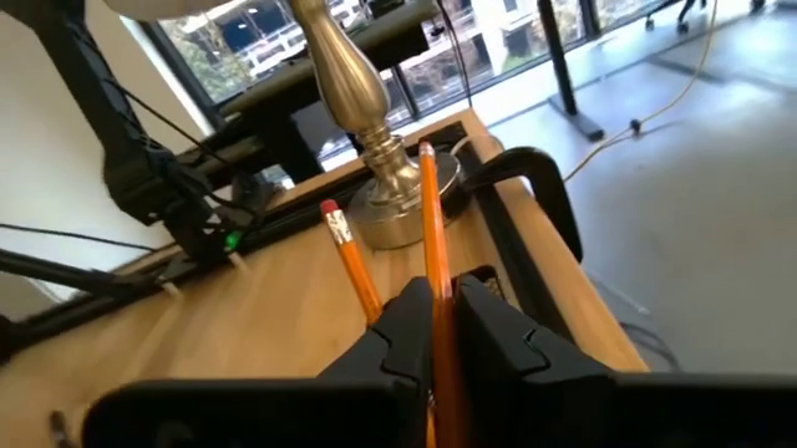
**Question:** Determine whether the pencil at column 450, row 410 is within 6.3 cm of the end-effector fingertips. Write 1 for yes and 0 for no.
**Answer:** 1

